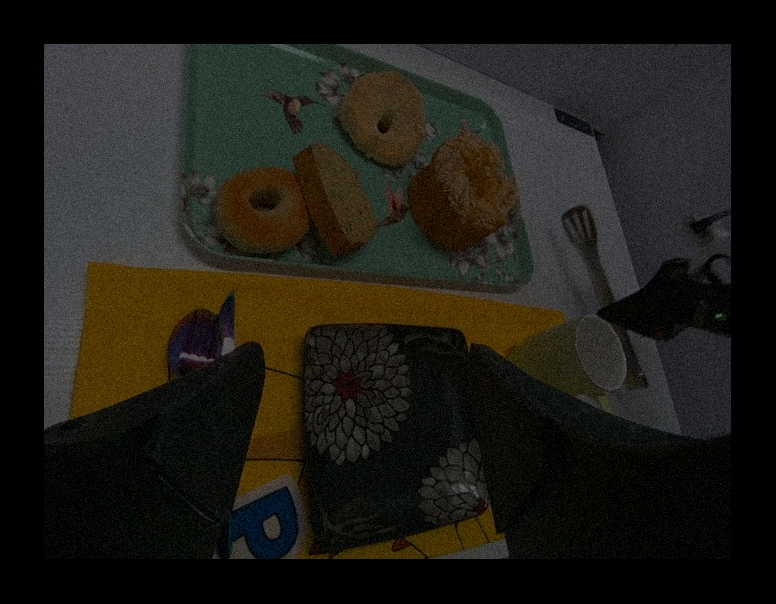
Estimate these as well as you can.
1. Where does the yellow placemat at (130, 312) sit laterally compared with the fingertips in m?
left by 0.197 m
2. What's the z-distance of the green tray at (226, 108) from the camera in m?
0.441 m
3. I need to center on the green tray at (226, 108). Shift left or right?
left
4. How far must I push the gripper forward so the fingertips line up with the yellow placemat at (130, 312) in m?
0.126 m
